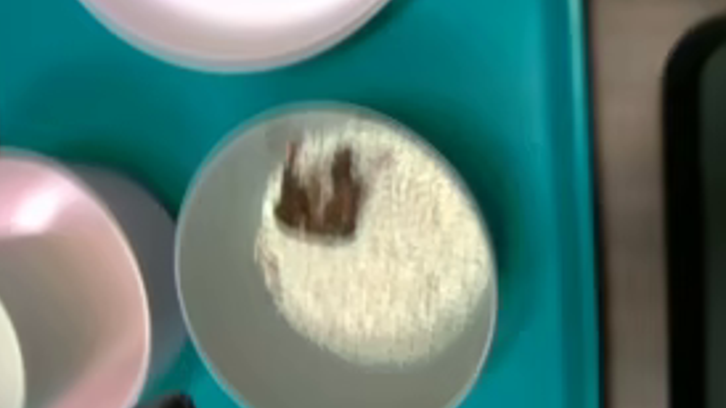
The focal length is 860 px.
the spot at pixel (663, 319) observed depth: 30.5 cm
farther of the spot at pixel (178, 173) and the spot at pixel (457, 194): the spot at pixel (178, 173)
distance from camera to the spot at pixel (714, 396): 30.4 cm
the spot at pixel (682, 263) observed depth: 29.7 cm
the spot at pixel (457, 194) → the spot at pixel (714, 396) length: 11.9 cm
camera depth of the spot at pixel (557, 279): 31.9 cm
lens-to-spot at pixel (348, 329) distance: 34.8 cm
